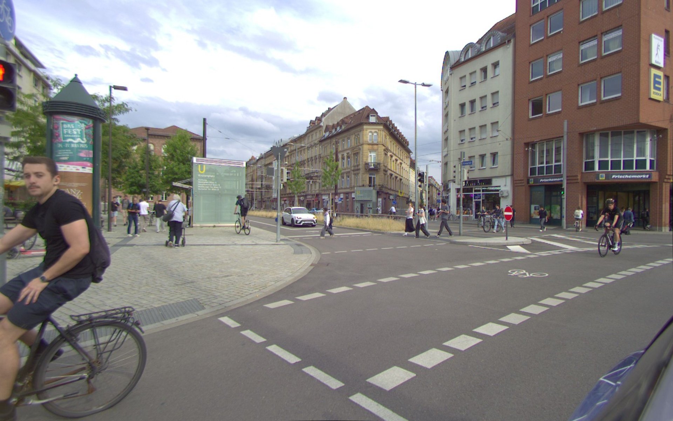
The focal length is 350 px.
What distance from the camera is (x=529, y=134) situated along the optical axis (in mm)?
31499

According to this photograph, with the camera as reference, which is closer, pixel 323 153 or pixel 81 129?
pixel 81 129

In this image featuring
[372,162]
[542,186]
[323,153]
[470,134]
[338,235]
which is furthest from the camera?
[323,153]

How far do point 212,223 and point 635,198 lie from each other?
119ft

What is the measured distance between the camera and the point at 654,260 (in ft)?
31.7

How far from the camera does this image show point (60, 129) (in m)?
10.9

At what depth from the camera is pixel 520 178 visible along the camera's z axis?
106 ft

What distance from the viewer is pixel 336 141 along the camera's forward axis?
60.1 metres

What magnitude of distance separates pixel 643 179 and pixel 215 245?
31.0m

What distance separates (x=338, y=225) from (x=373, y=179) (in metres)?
42.8

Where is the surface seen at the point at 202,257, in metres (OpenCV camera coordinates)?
(-3.74, 1.42, 10.05)

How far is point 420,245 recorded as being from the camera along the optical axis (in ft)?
45.4

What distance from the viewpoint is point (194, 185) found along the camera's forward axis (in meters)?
22.7

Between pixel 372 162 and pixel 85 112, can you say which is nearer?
pixel 85 112

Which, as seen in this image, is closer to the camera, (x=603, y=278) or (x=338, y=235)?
(x=603, y=278)

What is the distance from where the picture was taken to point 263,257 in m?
10.5

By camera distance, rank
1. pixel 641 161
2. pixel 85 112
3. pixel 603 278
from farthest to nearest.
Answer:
pixel 641 161
pixel 85 112
pixel 603 278

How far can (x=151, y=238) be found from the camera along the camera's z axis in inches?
612

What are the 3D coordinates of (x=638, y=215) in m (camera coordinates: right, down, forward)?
(22.91, 0.65, 25.99)

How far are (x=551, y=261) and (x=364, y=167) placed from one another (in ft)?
164

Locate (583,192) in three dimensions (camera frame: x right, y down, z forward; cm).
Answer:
(1994, -111, 2755)

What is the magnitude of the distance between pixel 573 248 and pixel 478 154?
2645 cm

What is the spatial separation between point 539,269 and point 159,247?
37.8 ft
